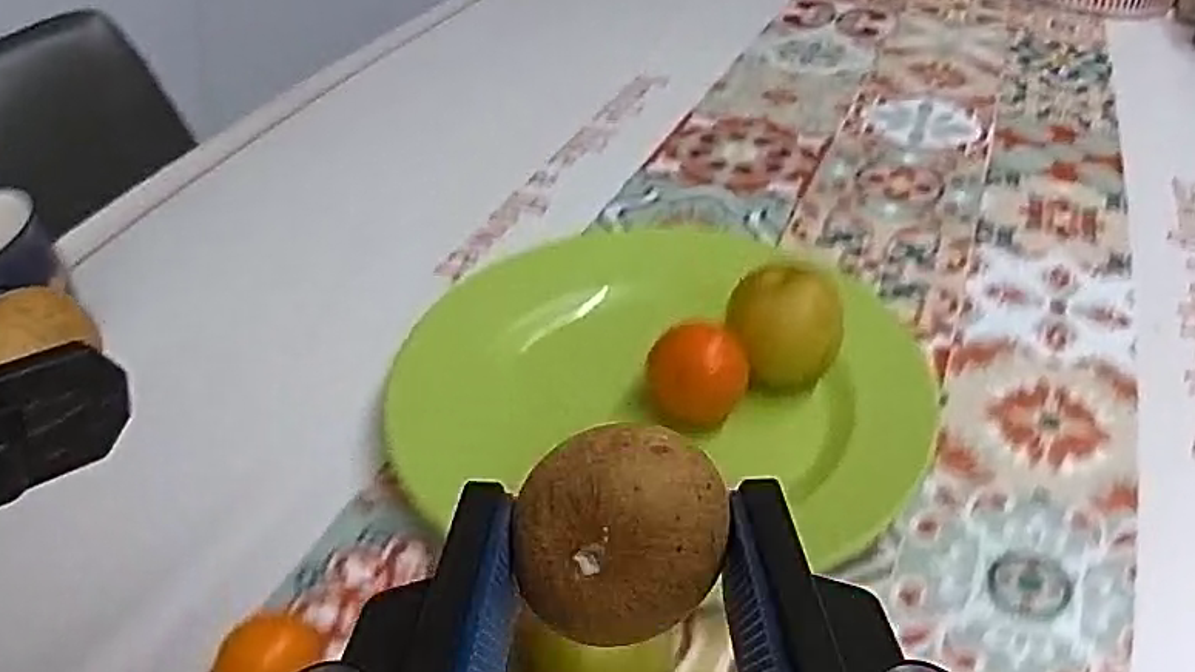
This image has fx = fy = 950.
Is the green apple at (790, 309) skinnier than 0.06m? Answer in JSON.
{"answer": true}
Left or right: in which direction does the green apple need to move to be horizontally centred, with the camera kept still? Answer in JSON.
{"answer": "left"}
